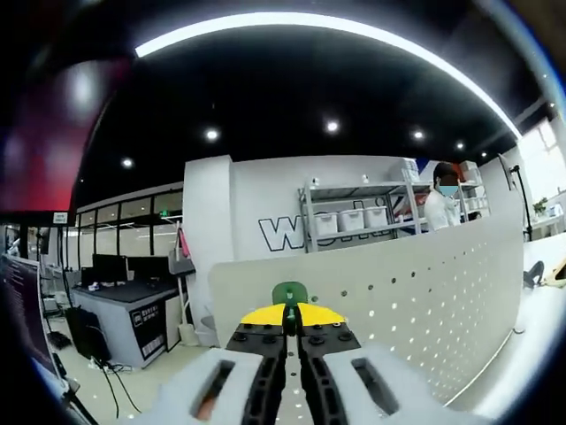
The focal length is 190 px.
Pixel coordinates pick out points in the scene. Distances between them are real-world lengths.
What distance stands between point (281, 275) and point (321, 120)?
2.89 meters

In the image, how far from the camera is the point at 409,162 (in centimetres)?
240.7

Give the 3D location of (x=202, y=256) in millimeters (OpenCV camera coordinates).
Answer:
(-1105, 507, 2194)

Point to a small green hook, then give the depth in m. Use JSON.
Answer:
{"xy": [289, 293], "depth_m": 0.122}

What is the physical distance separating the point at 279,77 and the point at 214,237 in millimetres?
2183

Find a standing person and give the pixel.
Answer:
[442, 204]

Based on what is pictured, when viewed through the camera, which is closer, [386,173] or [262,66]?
[262,66]

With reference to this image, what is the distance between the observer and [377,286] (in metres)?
0.15

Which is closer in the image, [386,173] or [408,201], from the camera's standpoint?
[408,201]

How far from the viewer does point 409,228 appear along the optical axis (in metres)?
2.44

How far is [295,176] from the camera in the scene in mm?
2785

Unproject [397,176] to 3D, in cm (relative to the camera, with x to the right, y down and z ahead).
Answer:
(171.8, -63.0, 252.1)

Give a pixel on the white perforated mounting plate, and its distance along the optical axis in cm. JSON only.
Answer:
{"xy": [416, 293], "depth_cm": 14.5}

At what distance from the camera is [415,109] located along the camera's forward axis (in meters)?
2.17

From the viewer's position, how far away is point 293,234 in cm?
260.7

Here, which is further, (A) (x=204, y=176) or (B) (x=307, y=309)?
(A) (x=204, y=176)

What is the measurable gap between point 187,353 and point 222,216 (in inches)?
71.19

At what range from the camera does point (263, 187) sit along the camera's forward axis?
2.72 meters

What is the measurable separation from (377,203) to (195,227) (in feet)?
9.09

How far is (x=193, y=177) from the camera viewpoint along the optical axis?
240.9cm
